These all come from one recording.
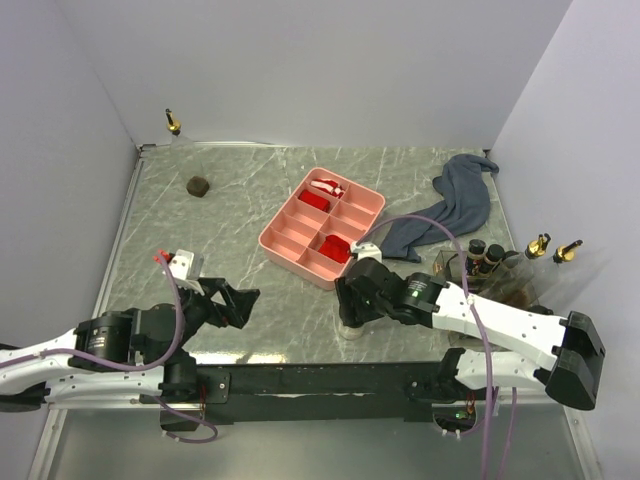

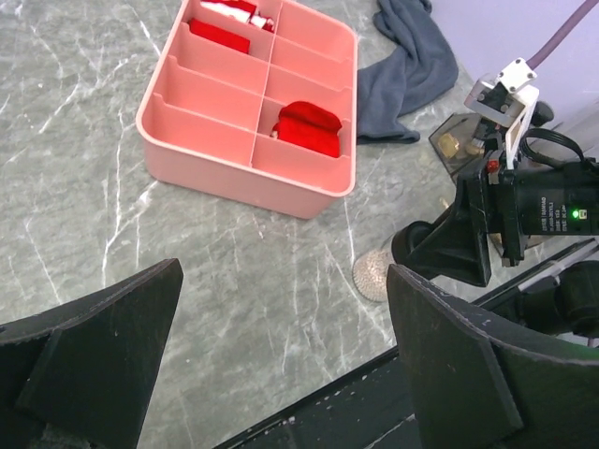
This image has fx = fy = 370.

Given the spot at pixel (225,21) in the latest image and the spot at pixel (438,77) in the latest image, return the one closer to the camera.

The spot at pixel (225,21) in the latest image is closer.

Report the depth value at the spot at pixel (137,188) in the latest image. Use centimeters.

Approximately 40.6 centimetres.

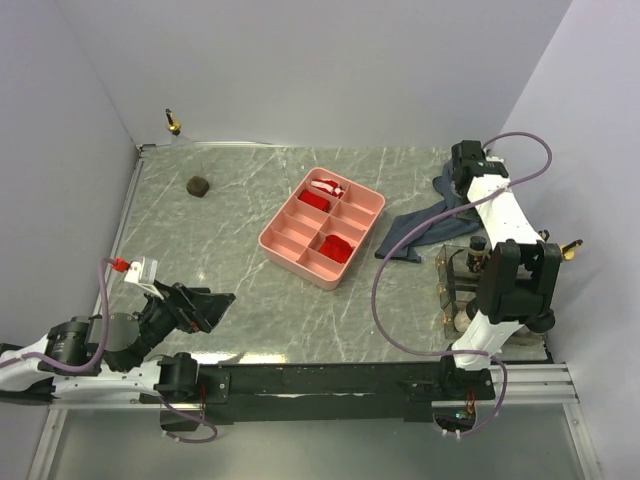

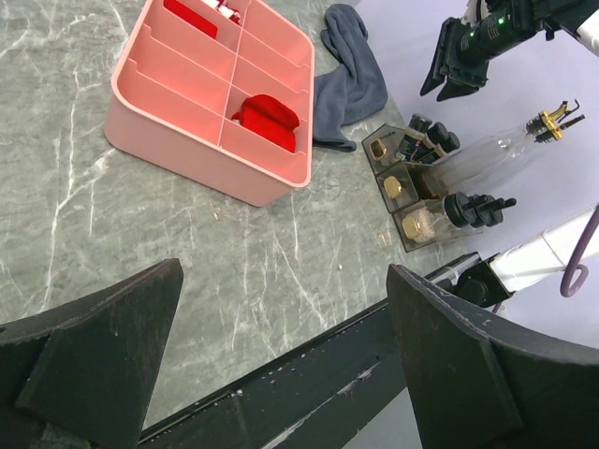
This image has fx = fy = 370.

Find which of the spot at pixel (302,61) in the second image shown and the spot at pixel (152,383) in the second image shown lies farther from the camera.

The farther one is the spot at pixel (302,61) in the second image shown.

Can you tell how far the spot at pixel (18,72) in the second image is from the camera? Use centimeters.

It's 41.2 centimetres away.

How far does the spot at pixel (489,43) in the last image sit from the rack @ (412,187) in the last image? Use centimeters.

24.5 centimetres or so.

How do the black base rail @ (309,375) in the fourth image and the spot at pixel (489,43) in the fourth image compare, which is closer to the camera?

The black base rail @ (309,375) in the fourth image, it seems.

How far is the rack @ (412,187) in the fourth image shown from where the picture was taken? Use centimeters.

Depth: 65.4 centimetres.

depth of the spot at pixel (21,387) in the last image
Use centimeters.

The depth is 6.5 centimetres.

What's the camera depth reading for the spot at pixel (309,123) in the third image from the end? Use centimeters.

Close to 45.9 centimetres.

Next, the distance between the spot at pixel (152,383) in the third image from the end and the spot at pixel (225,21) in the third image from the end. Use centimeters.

That's roughly 48.7 centimetres.

